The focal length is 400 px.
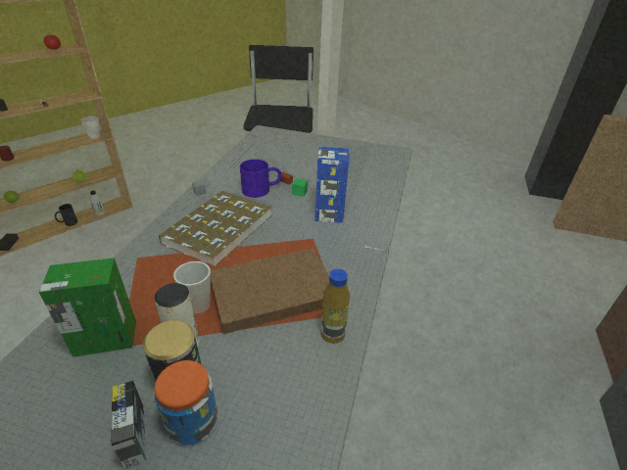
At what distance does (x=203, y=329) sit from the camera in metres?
0.755

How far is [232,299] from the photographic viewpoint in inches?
30.68

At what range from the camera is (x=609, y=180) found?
2.300 meters

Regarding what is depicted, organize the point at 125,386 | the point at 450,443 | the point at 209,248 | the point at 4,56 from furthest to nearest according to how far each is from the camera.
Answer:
the point at 4,56
the point at 450,443
the point at 209,248
the point at 125,386

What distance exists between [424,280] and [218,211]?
4.653ft

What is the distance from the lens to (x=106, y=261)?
2.162 feet

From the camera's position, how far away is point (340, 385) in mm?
672

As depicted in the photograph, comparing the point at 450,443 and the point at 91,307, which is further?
the point at 450,443

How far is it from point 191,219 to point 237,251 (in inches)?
5.94

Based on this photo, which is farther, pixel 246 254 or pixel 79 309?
pixel 246 254

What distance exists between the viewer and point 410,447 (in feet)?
4.706

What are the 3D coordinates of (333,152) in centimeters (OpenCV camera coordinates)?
(4.8, -20.0, 97.3)

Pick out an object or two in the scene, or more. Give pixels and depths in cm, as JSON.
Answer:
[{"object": "mug", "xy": [258, 179], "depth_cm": 109.9}, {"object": "cup", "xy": [197, 290], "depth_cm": 74.0}, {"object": "book", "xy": [216, 227], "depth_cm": 96.6}, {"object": "bottle", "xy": [335, 307], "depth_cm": 68.3}]

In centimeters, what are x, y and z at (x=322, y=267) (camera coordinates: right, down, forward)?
(2.0, 7.0, 86.1)

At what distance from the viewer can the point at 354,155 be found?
4.487ft

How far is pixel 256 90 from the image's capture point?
277.8 cm

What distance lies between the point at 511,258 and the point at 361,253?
170.2cm

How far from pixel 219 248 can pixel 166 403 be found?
1.394ft
